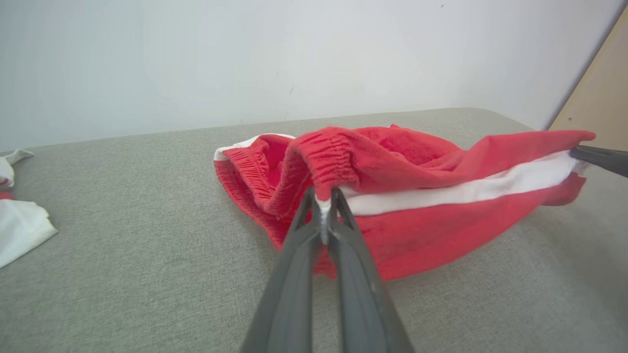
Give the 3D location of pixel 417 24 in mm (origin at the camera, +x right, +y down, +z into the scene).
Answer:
(265, -419, 597)

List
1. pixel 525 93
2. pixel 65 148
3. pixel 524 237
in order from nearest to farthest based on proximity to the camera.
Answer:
pixel 524 237 → pixel 65 148 → pixel 525 93

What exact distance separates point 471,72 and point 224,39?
29.28 inches

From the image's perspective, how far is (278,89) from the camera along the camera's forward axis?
22.12 inches

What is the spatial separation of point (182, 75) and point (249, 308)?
1.620 ft

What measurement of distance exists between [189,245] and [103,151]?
22.4cm

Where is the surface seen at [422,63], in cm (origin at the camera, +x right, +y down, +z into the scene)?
(30.8, -35.1, 66.7)

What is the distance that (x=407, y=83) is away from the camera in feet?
2.25

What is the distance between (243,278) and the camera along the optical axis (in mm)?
179

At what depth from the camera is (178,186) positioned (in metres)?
0.25

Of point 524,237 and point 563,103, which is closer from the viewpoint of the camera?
point 524,237

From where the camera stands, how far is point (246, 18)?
46.1 centimetres

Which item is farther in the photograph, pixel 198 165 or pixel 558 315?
pixel 198 165

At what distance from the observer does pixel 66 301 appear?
15.1 centimetres

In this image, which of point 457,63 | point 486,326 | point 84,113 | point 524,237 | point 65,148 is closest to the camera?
point 486,326

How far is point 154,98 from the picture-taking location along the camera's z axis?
479mm

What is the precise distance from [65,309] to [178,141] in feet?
0.78

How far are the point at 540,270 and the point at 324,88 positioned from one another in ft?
1.77

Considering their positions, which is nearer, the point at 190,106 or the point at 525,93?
the point at 190,106

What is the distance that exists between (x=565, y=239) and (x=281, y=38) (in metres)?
0.57

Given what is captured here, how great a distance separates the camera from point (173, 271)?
0.18 metres

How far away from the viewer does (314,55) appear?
548mm

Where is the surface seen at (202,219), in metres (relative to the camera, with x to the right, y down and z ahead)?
(-0.101, 0.030, 0.215)
